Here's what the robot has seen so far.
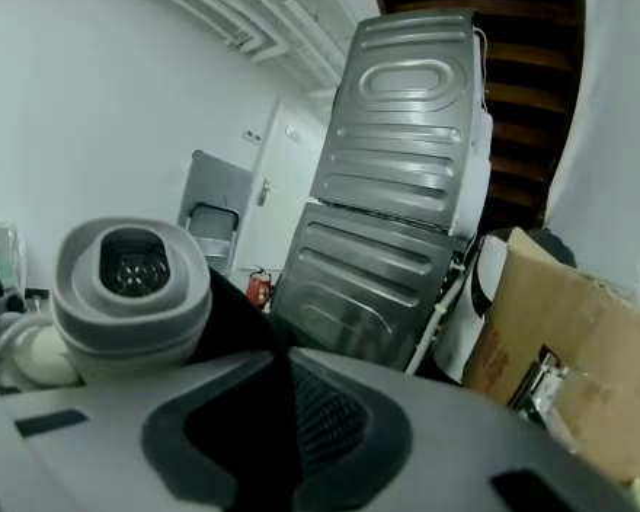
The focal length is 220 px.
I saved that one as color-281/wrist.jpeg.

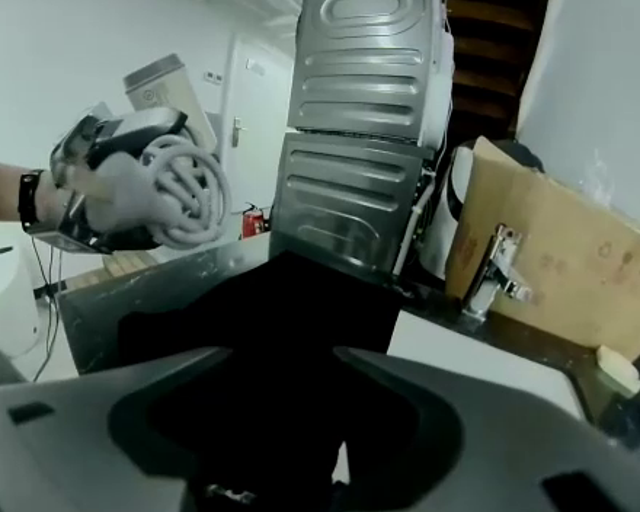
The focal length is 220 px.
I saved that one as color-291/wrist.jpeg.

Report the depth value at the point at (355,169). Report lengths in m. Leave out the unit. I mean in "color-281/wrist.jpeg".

0.668

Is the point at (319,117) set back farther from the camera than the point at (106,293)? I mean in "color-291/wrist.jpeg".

Yes

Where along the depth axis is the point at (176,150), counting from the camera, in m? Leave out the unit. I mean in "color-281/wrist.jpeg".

1.444

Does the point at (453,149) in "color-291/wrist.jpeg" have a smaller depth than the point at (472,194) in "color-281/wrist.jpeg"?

No

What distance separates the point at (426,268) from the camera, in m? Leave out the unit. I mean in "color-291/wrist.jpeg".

1.283

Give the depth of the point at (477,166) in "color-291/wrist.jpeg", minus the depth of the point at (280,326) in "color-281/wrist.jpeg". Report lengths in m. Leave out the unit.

0.148

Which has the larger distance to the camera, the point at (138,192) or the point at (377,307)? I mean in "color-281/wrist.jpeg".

point at (138,192)

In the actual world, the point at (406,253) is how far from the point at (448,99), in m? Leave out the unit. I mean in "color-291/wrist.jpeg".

0.498

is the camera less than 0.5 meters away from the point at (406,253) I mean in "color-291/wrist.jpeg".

No

